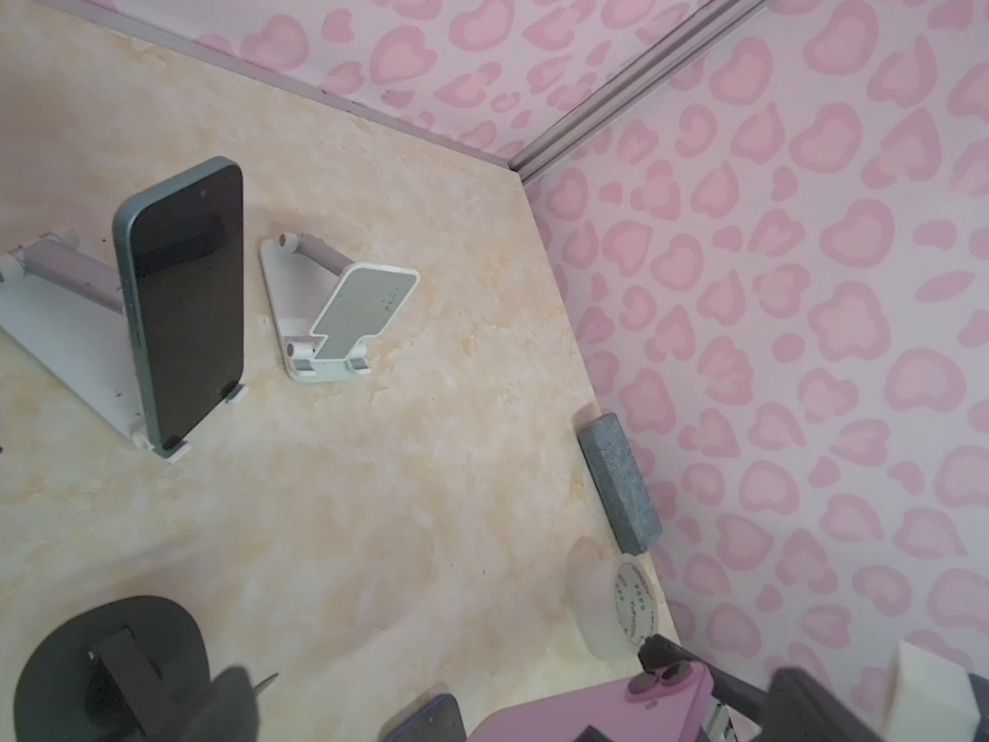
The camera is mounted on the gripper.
1. lateral offset of the white stand @ x=66, y=319 from the gripper fingers? Report lengths in millimetres. Reply in plain English.
249 millimetres left, more or less.
2. Teleop check — nudging the hand 100 millimetres forward, would it still be short of the white stand @ x=66, y=319?
yep
